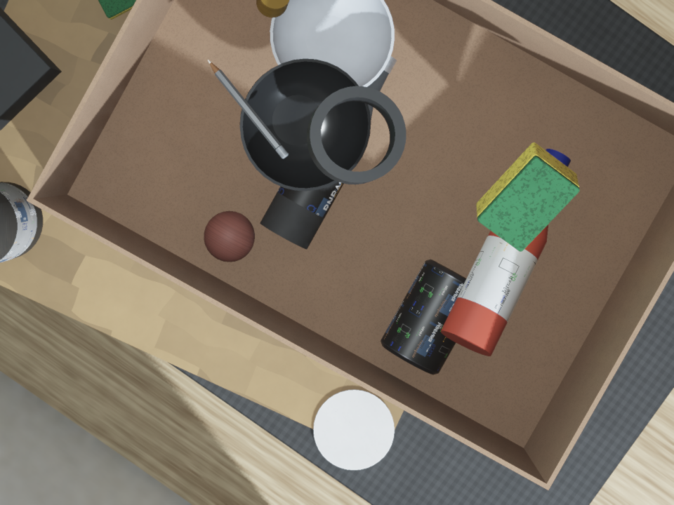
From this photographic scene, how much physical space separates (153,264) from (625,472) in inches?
49.80

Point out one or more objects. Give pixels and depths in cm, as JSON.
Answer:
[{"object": "can", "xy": [425, 318], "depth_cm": 187.2}, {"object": "ball", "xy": [229, 236], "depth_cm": 188.5}]

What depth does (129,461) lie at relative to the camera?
2764 mm

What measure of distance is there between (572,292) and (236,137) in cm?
41.8

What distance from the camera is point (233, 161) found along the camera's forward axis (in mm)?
1936

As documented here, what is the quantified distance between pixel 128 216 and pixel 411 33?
379 mm

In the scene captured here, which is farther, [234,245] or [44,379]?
[44,379]

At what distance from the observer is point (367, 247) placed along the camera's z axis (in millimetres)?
1941

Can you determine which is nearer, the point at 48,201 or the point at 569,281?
the point at 48,201

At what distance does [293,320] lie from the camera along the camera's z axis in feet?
6.384

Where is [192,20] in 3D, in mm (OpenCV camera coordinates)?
(-162, -260, 1928)

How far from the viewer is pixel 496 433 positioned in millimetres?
1944

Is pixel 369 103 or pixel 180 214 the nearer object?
pixel 369 103

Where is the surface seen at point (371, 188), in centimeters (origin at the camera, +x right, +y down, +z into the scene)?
(3.9, -7.2, 193.8)

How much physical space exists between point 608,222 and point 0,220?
2.231 ft

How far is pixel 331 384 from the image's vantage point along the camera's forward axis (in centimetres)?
195.3

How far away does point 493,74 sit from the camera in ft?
6.335

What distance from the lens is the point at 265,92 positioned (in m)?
1.830
